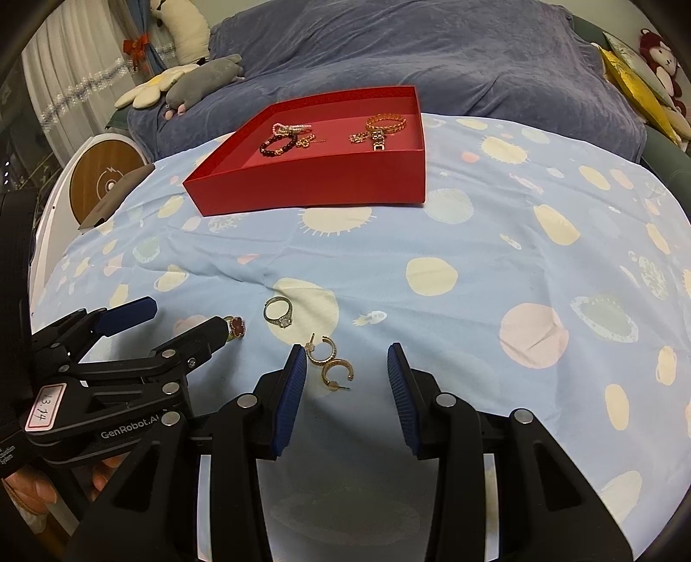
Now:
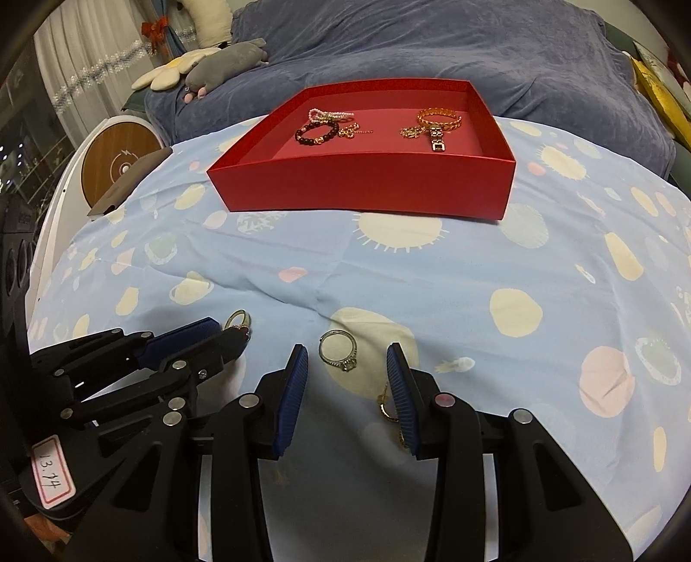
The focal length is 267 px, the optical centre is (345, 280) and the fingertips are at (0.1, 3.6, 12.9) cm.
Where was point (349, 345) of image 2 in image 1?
[286, 307]
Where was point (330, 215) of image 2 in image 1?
[282, 212]
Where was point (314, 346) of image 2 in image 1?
[260, 310]
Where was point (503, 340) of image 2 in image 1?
[417, 298]
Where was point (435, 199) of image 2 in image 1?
[369, 191]
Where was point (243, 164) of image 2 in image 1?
[215, 175]
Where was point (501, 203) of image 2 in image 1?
[420, 187]
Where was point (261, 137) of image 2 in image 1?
[230, 151]
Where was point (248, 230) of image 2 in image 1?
[217, 229]
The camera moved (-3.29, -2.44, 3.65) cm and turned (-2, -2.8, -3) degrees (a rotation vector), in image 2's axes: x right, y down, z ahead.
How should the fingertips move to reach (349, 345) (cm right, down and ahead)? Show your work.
In image 1: (286, 307)
Lens distortion: small
Without the rotation = (286, 307) rotated by (2, 2.8, 3) degrees = (299, 295)
Disparity in x = 299 - 349 = -50 px
Pixels from centre = 299 - 345 = -46 px
Depth = (focal length * move right - pixels from centre * move ahead) / disparity = (267 * (-3.29) - (-46) * 3.65) / (-50) = (-878.43 - (-167.9)) / (-50) = -710.53 / (-50) = 14.2 cm
Right of the camera = (x - centre x) * depth / focal length = (349 - 345) * 14.2 / 267 = 0.2 cm
Down from the camera = (y - centre y) * depth / focal length = (345 - 280) * 14.2 / 267 = 3.5 cm
From the fingertips = (right, down, depth) - fingertips = (0.2, 3.5, 14.2) - (0.1, 3.6, 12.9) = (0.1, -0.1, 1.3) cm
Between the fingers? maybe
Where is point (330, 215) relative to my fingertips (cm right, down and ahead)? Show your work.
In image 1: (282, 212)
Lens distortion: too large to triangulate
Depth by eye ≈ 20.3 cm
Right of the camera ≈ -1.2 cm
Down from the camera ≈ -5.1 cm
From the fingertips = (right, down, depth) - fingertips = (-1.2, -5.1, 20.3) - (0.1, 3.6, 12.9) = (-1.3, -8.7, 7.4) cm
Between the fingers? no
